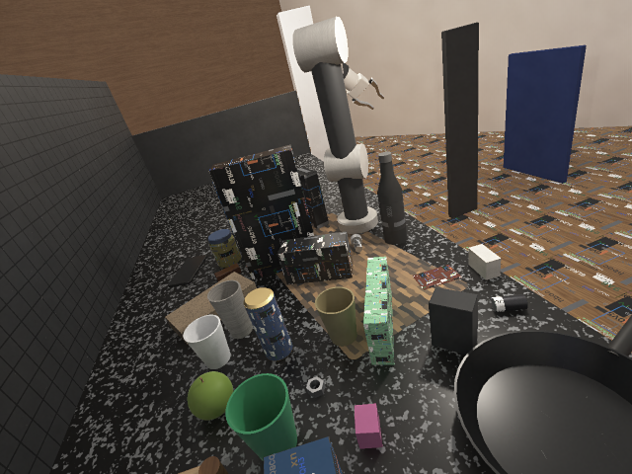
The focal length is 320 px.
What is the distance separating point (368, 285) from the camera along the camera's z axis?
22.33 inches

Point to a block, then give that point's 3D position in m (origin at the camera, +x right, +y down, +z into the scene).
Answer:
(484, 262), at (0.330, 0.049, 0.635)

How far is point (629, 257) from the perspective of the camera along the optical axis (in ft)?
4.907

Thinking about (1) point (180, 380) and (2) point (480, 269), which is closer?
(1) point (180, 380)

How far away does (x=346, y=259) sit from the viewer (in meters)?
0.729

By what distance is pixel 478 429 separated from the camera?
1.344 ft

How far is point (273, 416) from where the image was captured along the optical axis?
47.7cm

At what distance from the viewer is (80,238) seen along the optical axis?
821 mm

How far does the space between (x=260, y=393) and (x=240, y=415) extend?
0.121 feet

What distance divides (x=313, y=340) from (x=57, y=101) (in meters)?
1.031

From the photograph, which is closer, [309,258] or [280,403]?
[280,403]

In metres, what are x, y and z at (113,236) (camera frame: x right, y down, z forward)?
(-0.631, -0.002, 1.008)

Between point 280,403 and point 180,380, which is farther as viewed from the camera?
point 180,380

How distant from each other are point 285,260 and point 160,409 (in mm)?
368

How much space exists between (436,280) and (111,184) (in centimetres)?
111.1

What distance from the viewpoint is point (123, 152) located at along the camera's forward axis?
1399 mm

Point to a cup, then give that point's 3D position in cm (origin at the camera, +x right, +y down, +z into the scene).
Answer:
(209, 346), at (-18.8, 19.3, 57.3)

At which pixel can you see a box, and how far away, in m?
(453,320), 0.490 m

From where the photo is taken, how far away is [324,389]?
0.517 meters

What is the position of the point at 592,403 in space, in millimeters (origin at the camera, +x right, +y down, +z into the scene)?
(348, 210, 409)
